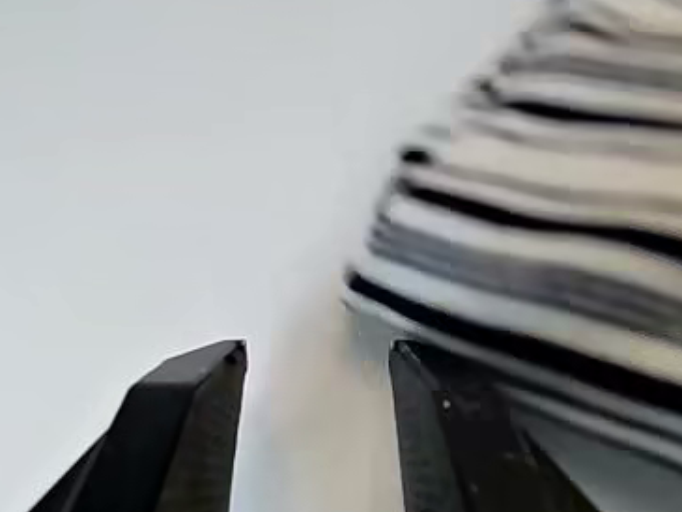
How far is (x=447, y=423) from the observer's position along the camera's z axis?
0.065m

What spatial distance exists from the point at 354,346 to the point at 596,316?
0.140ft

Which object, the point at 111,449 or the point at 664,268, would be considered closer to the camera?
the point at 111,449

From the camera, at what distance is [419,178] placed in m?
0.108

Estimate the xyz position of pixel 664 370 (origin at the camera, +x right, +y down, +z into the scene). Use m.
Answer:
(0.044, 0.016, 0.075)

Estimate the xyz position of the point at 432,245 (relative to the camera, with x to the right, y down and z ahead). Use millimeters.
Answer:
(16, -2, 97)

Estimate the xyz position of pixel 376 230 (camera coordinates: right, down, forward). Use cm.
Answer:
(0.7, -0.5, 10.8)

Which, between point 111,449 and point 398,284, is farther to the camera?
point 398,284

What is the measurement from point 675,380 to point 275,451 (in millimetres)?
63

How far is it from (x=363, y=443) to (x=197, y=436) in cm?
3.5

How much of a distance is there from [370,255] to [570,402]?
0.044 meters

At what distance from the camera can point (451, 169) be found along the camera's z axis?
10.7cm

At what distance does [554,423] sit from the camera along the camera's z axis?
81mm

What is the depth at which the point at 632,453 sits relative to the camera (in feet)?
0.241

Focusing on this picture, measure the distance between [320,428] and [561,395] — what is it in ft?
0.133

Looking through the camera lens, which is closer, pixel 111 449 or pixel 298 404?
pixel 111 449

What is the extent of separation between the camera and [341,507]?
3.47 inches

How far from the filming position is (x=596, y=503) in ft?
0.236

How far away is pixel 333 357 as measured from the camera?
10.5 centimetres

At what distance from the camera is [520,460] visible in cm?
6.1

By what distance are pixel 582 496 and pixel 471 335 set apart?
0.033 meters
